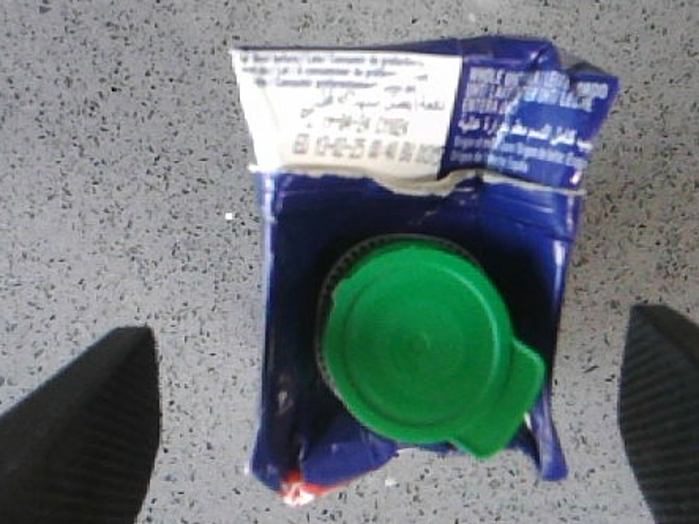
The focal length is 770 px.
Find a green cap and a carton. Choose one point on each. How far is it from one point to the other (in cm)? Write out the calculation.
Green cap: at (422, 360), depth ~ 13.0 cm
Carton: at (428, 177), depth ~ 13.8 cm
Offset across the image ~ 3.1 cm
Depth offset = 13.8 - 13.0 = 0.8 cm
Total distance = sqrt(offset across the image**2 + depth offset**2) = sqrt(3.1**2 + 0.8**2) = 3.2 cm
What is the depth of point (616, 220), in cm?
33.9
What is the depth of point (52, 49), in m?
0.336
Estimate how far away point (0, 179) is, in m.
0.323
